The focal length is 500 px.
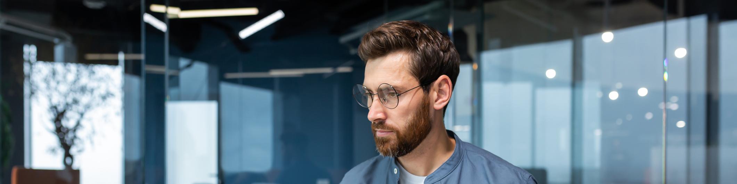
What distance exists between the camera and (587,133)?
3469 millimetres

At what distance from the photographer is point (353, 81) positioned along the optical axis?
4.11 meters

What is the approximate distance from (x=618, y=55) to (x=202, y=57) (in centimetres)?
314

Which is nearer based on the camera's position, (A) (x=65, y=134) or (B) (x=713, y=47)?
(B) (x=713, y=47)

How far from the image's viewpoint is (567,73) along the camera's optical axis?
11.6ft

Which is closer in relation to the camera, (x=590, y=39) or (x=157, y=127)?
(x=590, y=39)

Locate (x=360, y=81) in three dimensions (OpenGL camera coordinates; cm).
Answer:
(-7, 9, -409)

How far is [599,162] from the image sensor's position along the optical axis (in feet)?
11.3

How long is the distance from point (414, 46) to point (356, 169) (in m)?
0.43

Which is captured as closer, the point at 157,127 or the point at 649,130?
the point at 649,130

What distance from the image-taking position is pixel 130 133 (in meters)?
4.51

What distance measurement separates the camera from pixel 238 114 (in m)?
4.17

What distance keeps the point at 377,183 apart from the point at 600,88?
8.21 feet

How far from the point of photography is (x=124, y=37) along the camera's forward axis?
15.0 feet

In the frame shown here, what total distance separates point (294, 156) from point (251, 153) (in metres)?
0.35

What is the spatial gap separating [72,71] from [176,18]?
4.33 ft

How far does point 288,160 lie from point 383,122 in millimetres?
2926

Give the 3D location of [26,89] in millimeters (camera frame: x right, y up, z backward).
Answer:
(-3090, 20, -4551)

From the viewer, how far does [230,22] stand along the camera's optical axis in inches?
164

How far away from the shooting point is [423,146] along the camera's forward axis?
140cm

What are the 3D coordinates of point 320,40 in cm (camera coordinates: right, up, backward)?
(-39, 43, -414)
